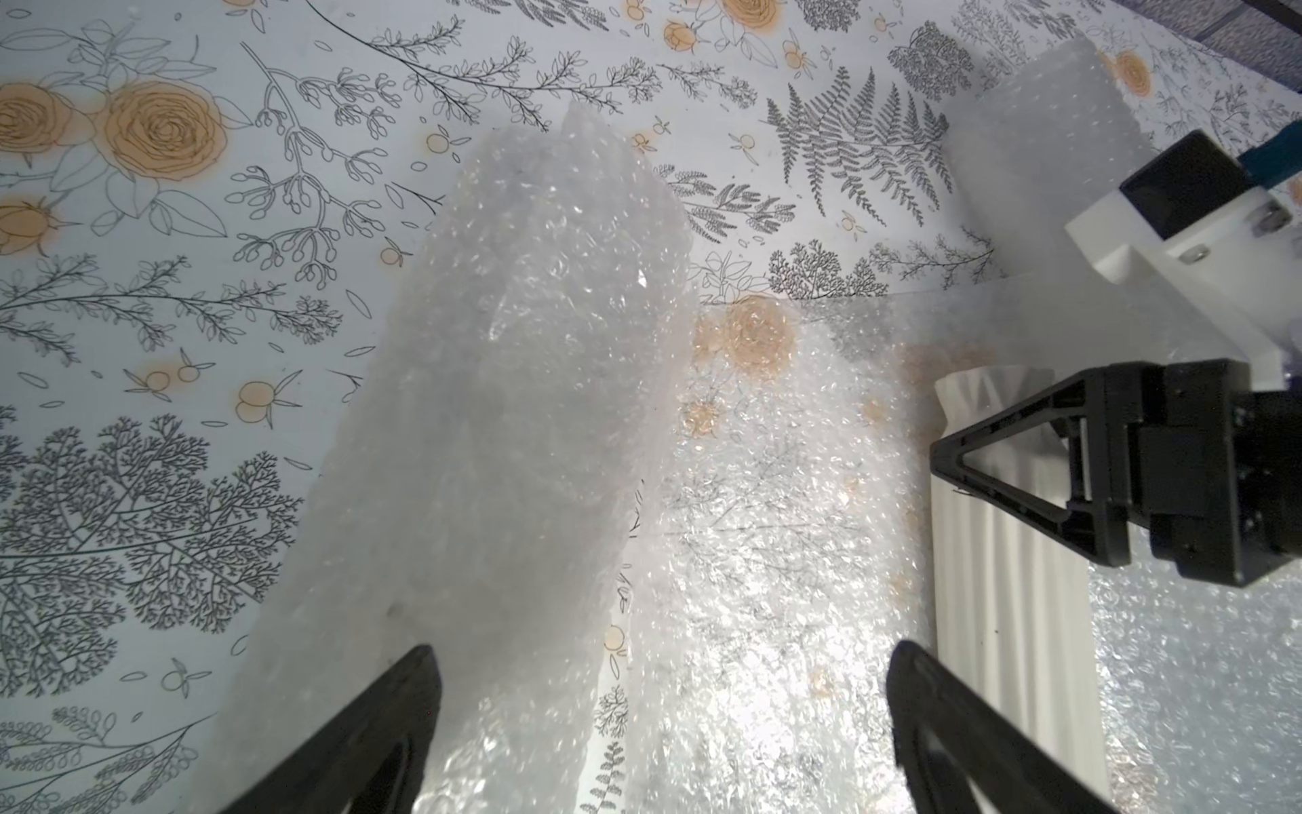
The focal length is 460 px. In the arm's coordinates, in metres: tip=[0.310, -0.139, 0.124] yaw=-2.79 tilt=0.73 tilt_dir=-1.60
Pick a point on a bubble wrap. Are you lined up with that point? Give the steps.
Bubble wrap: at (458, 547)
Spot straight below the gripper: (610, 613)
Gap right in the picture ≈ -0.042 m
Gap up in the picture ≈ 0.021 m
Picture right, in the arm's axes = (cos(yaw), sin(yaw)) = (cos(-2.79), sin(-2.79)) = (-0.939, -0.344)
Picture up, in the arm's axes = (-sin(yaw), cos(yaw)) = (0.344, -0.939)
Move = gap right * picture right + gap up * picture up = -0.042 * (-0.939, -0.344) + 0.021 * (0.344, -0.939) = (0.047, -0.005) m
Goal = tip + move = (0.310, -0.139) + (0.047, -0.005) = (0.357, -0.144) m
Distance to move = sqrt(0.047^2 + (-0.005)^2) = 0.047 m
Lined up (within 0.02 m)? 0.047 >= 0.02, so no
